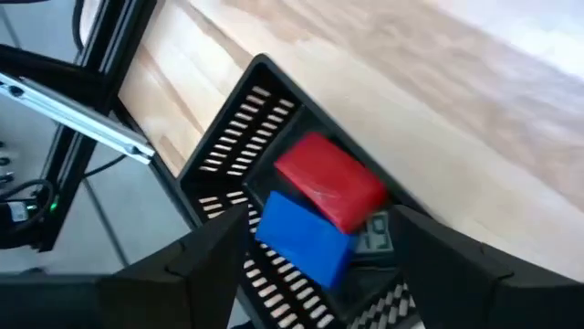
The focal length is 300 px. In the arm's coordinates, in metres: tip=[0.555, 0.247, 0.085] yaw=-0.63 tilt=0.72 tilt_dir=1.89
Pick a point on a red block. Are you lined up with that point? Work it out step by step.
Red block: at (329, 183)
Where the gripper would land if lowered straight down: (380, 204)
Error right in the picture ~ -0.027 m
Error up in the picture ~ 0.011 m
Picture right, in the arm's axes = (cos(yaw), sin(yaw)) = (cos(-0.63), sin(-0.63)) = (0.808, -0.589)
Picture up, in the arm's axes = (-sin(yaw), cos(yaw)) = (0.589, 0.808)
Move = error right * picture right + error up * picture up = -0.027 * (0.808, -0.589) + 0.011 * (0.589, 0.808) = (-0.015, 0.025) m
New position = tip + move = (0.555, 0.247) + (-0.015, 0.025) = (0.540, 0.272) m
Distance to move = sqrt((-0.015)**2 + 0.025**2) = 0.029 m
Lined up (within 0.02 m)? 0.029 >= 0.02, so no
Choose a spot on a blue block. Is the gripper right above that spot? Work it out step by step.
Blue block: at (306, 239)
Where the gripper would land if lowered straight down: (380, 204)
Error right in the picture ~ -0.045 m
Error up in the picture ~ -0.024 m
Picture right, in the arm's axes = (cos(yaw), sin(yaw)) = (cos(-0.63), sin(-0.63)) = (0.808, -0.589)
Picture up, in the arm's axes = (-sin(yaw), cos(yaw)) = (0.589, 0.808)
Move = error right * picture right + error up * picture up = -0.045 * (0.808, -0.589) + (-0.024) * (0.589, 0.808) = (-0.050, 0.007) m
New position = tip + move = (0.555, 0.247) + (-0.050, 0.007) = (0.505, 0.254) m
Distance to move = sqrt((-0.050)**2 + 0.007**2) = 0.050 m
Lined up (within 0.02 m)? 0.050 >= 0.02, so no
